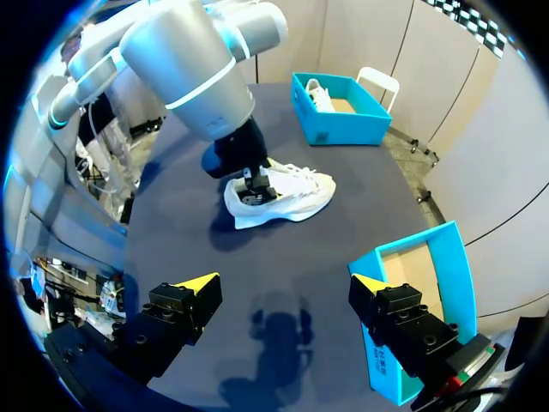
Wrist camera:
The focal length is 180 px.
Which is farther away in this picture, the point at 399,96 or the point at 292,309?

the point at 399,96

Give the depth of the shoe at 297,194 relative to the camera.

408mm

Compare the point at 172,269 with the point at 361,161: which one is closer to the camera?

the point at 172,269

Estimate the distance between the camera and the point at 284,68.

1436mm

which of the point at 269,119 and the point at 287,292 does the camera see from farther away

the point at 269,119

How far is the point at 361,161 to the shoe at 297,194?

323mm

